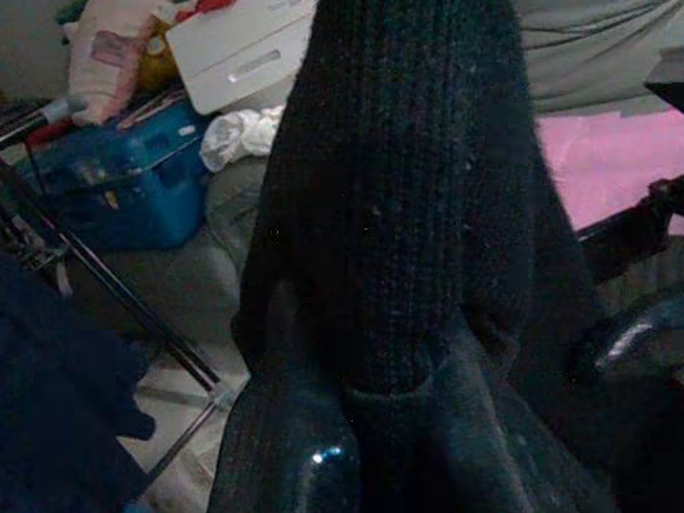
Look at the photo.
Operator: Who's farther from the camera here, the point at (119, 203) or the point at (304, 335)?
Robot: point at (119, 203)
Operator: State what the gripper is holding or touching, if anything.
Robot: The gripper appears to be touching a dark ribbed knit fabric.
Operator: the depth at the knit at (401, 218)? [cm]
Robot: 5.8
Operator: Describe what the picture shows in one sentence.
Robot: A dark ribbed knit fabric hangs in the middle of a dim, cluttered room, with a blue bin, a white panel, metal bars and something pink around it.
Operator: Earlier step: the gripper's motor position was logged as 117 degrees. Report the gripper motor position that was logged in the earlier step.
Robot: The logged gripper motor position was 117 degrees.
